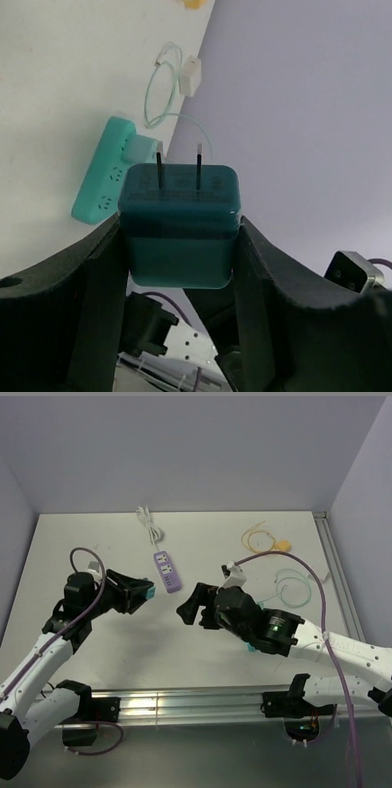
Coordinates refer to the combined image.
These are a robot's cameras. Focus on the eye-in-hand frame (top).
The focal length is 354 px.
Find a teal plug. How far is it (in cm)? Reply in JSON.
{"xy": [181, 225], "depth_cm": 11.4}
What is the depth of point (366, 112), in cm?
77.2
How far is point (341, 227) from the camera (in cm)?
78.6
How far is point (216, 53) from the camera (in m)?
0.840
